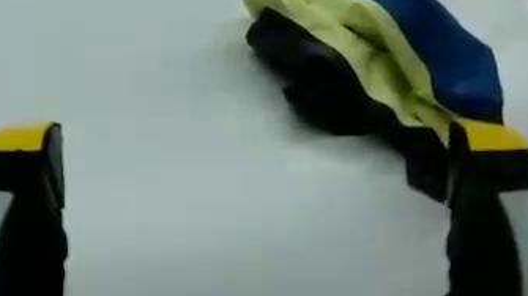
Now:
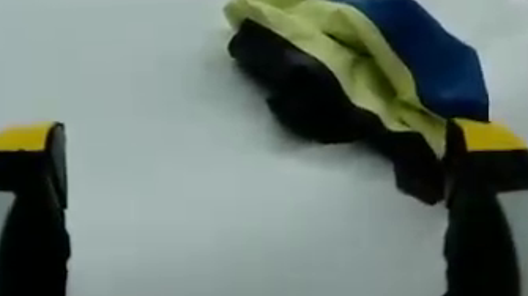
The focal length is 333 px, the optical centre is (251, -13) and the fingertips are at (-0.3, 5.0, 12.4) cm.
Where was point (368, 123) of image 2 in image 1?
[383, 116]
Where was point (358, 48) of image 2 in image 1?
[376, 41]
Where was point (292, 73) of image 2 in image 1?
[309, 62]
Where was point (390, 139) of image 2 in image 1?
[403, 134]
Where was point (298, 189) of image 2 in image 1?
[307, 184]
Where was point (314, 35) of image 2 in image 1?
[333, 26]
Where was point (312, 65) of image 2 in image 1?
[330, 55]
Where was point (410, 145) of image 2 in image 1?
[423, 141]
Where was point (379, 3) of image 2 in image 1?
out of view
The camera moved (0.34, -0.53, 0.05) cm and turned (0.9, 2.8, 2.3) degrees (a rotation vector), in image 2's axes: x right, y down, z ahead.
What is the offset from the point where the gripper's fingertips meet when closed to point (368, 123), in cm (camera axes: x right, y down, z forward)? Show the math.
Same point in image 1: (383, 116)
Lens distortion: too large to triangulate
Depth by eye ~ 22.8 cm
Right of the camera ~ 8.9 cm
Down from the camera ~ 10.4 cm
From the fingertips = (right, down, depth) - fingertips = (8.9, 10.4, 22.8) - (-0.3, 5.0, 12.4) = (9.2, 5.4, 10.4) cm
If I closed now, would that point be between the fingertips? no
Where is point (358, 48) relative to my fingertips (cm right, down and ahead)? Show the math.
Same point in image 1: (376, 41)
Lens distortion: small
Without the rotation = (376, 41) rotated by (-0.9, -2.8, -2.3) degrees = (360, 41)
Parallax in y = 41 - 48 = -7 px, too small to triangulate
Depth by eye ~ 26.4 cm
Right of the camera ~ 8.9 cm
Down from the camera ~ 5.0 cm
From the fingertips = (right, down, depth) - fingertips = (8.9, 5.0, 26.4) - (-0.3, 5.0, 12.4) = (9.2, 0.0, 14.0) cm
If I closed now, would that point be between the fingertips? no
